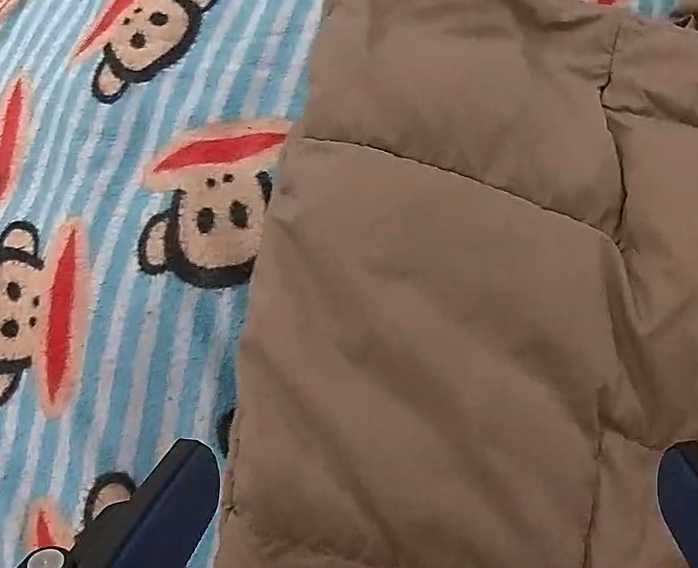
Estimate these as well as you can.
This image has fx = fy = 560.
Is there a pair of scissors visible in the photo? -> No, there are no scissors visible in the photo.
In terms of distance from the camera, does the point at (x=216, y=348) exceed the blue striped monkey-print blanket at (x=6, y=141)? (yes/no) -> No.
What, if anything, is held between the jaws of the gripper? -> Nothing is being held.
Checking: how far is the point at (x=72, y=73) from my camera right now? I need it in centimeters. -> 25.1 cm.
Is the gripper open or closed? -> The gripper is open.
